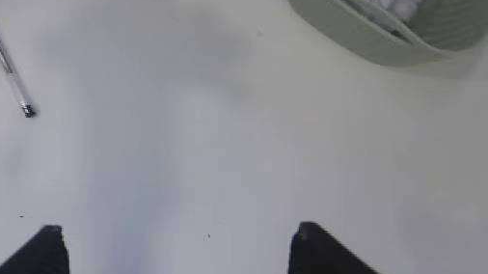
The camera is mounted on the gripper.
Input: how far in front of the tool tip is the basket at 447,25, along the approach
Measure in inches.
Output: Close to 11.0 in.
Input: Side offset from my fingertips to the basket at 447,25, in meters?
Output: It's 0.223 m to the right.
